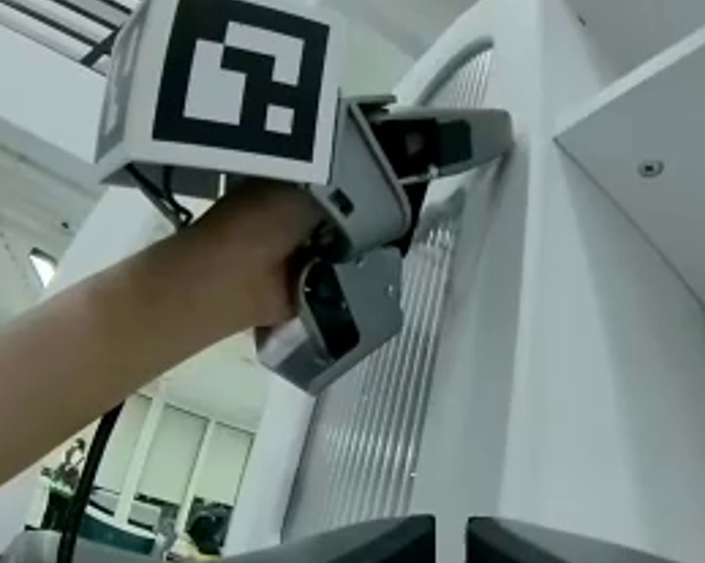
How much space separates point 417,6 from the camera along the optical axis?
3.341 metres

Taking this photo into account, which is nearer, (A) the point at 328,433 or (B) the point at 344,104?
(B) the point at 344,104

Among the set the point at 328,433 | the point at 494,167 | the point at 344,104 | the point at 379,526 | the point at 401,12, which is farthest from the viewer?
the point at 401,12

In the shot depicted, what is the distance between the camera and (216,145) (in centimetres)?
12.8

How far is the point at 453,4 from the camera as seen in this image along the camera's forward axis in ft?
11.476

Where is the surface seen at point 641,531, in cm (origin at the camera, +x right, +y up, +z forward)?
(13.4, -12.1, 14.4)

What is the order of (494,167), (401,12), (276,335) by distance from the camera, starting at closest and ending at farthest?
(276,335)
(494,167)
(401,12)

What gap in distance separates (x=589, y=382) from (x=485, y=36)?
396 millimetres

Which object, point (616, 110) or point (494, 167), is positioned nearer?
point (616, 110)

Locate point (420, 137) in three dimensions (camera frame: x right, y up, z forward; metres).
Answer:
(0.030, 0.067, 0.185)

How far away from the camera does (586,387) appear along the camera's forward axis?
15.7 centimetres

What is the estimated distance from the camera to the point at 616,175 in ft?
0.723

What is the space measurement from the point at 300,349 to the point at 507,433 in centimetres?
10.2

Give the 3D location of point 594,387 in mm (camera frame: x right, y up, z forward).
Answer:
(108, -47, 160)

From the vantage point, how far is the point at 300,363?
19.4cm

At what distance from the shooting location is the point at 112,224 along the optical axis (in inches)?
66.19

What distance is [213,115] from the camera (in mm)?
127

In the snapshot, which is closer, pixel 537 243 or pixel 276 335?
pixel 537 243

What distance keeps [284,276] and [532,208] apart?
122mm

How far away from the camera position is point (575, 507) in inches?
5.11

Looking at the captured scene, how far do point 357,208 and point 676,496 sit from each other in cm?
23.3

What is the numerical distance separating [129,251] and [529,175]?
1.792m

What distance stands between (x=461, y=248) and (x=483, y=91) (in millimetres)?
200
